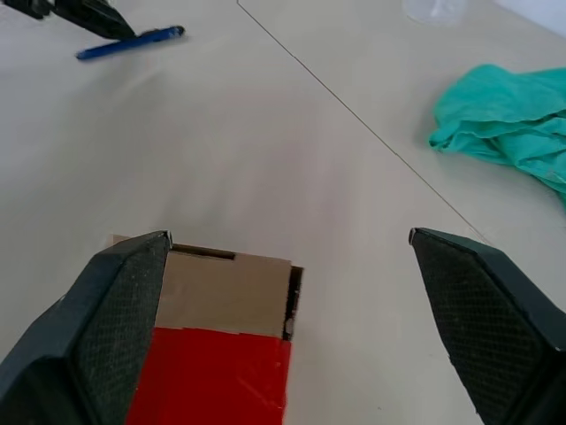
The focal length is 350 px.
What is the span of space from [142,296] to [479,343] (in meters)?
0.074

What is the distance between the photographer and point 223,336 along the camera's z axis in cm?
14.1

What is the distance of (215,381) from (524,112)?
338mm

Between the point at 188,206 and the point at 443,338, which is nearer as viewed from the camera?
the point at 443,338

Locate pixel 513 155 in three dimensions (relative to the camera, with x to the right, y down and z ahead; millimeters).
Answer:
(201, -49, 294)

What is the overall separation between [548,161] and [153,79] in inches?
14.85

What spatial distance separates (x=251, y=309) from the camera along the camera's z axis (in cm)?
15.4

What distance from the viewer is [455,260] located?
0.257ft

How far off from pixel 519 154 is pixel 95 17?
385 mm

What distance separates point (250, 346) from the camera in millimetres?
139

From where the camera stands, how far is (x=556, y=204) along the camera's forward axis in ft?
0.927

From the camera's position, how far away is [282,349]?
0.459ft

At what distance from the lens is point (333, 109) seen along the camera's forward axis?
0.348 meters

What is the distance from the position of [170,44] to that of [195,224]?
25.7 centimetres

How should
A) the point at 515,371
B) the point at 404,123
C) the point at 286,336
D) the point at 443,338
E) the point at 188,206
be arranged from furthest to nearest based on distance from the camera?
the point at 404,123, the point at 188,206, the point at 286,336, the point at 443,338, the point at 515,371

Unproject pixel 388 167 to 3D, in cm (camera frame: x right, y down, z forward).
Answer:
(9.6, -3.9, 30.3)

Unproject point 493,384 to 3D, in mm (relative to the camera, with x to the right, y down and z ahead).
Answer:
(42, 33, 67)

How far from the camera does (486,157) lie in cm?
30.7

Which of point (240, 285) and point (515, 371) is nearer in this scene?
point (515, 371)

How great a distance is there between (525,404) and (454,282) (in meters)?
0.026

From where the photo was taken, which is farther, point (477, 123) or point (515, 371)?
point (477, 123)

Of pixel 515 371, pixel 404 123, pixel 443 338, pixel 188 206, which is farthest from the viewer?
pixel 404 123

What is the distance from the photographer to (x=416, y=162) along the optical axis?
0.308 meters
